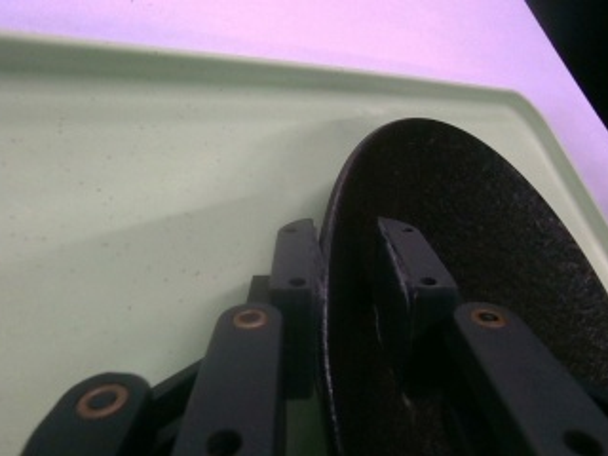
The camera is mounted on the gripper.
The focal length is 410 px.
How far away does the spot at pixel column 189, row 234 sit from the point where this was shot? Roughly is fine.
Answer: That's 118 mm.
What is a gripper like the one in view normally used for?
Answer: It is used for grasping and holding objects so they can be moved.
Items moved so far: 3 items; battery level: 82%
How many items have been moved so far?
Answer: 3 items have been moved so far.
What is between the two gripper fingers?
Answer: The edge of a black curved object
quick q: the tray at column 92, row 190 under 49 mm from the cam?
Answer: No
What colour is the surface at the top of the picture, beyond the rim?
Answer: Pale pinkish purple
